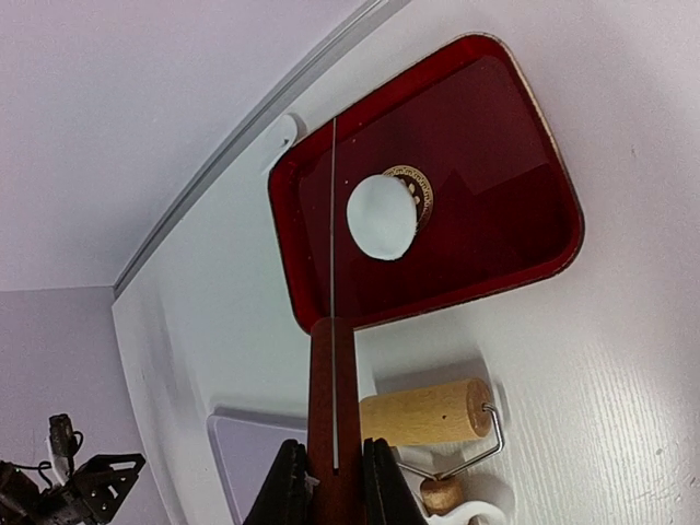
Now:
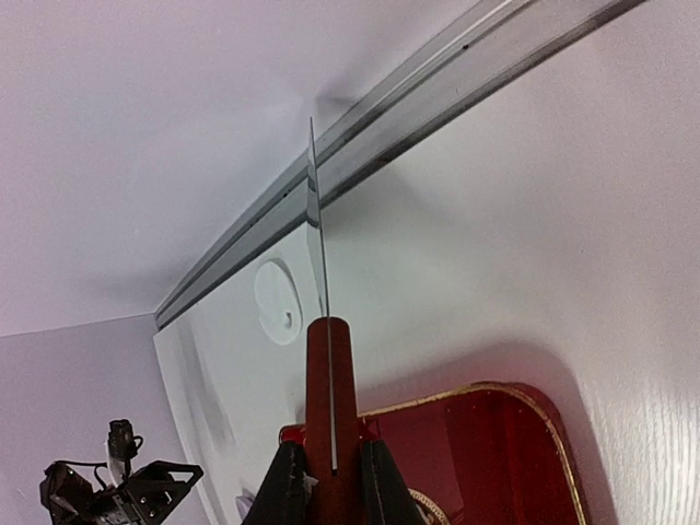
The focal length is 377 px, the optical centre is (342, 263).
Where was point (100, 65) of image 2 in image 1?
out of view
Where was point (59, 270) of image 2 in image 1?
[63, 167]
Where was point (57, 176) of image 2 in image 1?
[138, 23]
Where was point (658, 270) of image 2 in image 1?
[535, 21]
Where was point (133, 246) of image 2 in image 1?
[142, 145]
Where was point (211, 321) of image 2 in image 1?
[199, 223]
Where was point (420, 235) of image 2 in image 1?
[403, 51]
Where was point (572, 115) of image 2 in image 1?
out of view
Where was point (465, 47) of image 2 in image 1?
out of view
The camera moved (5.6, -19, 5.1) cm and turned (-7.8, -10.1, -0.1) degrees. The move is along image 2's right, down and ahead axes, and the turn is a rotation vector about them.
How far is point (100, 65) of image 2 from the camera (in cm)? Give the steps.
In image 1: out of view, so can't triangulate
Estimated depth ≈ 13.1 cm
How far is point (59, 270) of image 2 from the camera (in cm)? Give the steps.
In image 1: (63, 167)
Lens distortion: too large to triangulate
Estimated depth ≈ 37.4 cm
